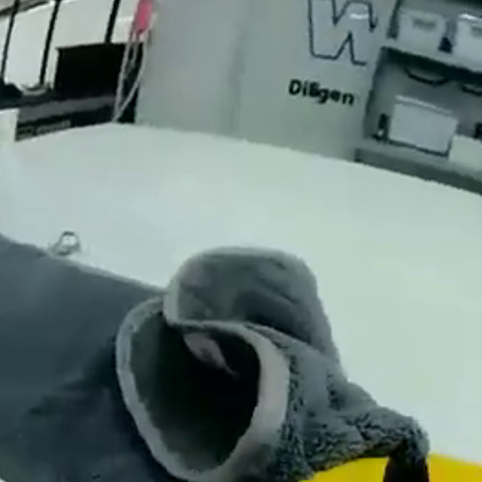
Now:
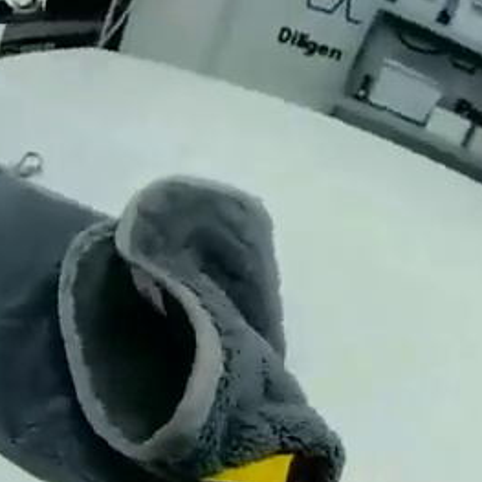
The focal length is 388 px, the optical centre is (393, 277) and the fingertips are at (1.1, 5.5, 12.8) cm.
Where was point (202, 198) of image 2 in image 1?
[241, 266]
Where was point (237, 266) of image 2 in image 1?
[286, 321]
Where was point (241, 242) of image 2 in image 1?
[286, 299]
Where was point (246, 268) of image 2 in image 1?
[295, 320]
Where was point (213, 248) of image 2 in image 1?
[260, 310]
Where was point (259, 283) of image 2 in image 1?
[310, 330]
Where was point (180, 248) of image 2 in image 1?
[229, 315]
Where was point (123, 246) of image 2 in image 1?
[173, 315]
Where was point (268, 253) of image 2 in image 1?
[315, 306]
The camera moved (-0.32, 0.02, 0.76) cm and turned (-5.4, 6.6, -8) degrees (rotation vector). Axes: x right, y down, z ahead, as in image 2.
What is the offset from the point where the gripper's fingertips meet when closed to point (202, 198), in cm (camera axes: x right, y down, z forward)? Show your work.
In image 1: (241, 266)
Lens distortion: too large to triangulate
Estimated depth ≈ 17.7 cm
Right of the camera ≈ -9.7 cm
Down from the camera ≈ -4.0 cm
Offset = (right, down, depth) - fingertips = (-9.7, -4.0, 17.7) - (1.1, 5.5, 12.8) = (-10.8, -9.5, 4.9) cm
Is that point where the fingertips would close? no
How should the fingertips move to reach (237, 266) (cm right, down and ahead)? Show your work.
In image 1: (286, 321)
Lens distortion: small
Without the rotation = (286, 321) rotated by (5.4, -6.6, 8) degrees = (234, 266)
Shift in x = 234 - 237 = -3 px, too small to triangulate
Estimated depth ≈ 17.3 cm
Right of the camera ≈ -7.4 cm
Down from the camera ≈ -0.5 cm
Offset = (right, down, depth) - fingertips = (-7.4, -0.5, 17.3) - (1.1, 5.5, 12.8) = (-8.5, -6.0, 4.5) cm
Is that point where the fingertips would close? no
